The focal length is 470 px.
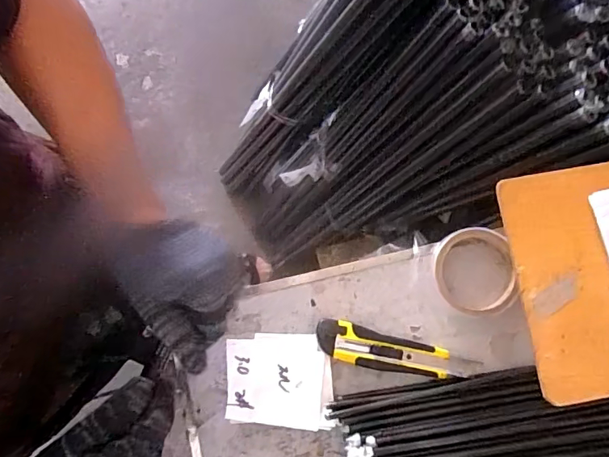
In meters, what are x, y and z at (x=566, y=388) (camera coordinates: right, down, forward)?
(0.216, 0.132, 0.383)

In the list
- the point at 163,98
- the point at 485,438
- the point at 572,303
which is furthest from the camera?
the point at 163,98

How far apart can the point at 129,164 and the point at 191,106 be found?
3.615ft

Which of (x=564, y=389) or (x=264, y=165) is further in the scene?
(x=264, y=165)

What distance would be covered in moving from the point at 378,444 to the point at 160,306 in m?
0.258

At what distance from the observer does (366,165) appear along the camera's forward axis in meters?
0.930

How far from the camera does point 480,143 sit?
0.744 metres

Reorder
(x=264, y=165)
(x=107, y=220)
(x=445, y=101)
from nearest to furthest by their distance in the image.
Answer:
(x=107, y=220) → (x=445, y=101) → (x=264, y=165)

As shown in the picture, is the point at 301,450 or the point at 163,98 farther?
the point at 163,98

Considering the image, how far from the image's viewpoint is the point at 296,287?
499 mm

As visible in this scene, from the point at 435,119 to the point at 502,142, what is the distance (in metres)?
0.118

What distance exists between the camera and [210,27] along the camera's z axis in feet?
4.734

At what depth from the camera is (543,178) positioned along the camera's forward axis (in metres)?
0.405

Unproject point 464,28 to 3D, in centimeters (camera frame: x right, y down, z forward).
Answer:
(21.7, -27.2, 63.3)

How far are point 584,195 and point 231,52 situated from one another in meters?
1.229

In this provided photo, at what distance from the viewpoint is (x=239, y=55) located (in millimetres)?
1416

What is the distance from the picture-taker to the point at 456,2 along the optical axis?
25.62 inches

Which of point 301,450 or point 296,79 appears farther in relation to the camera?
point 296,79

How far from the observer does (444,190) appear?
857mm

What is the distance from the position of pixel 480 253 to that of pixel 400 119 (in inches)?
15.38

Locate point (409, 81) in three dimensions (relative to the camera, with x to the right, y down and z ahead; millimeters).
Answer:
(173, -242, 768)

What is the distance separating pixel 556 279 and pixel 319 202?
0.729 meters

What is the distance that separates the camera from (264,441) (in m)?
0.475
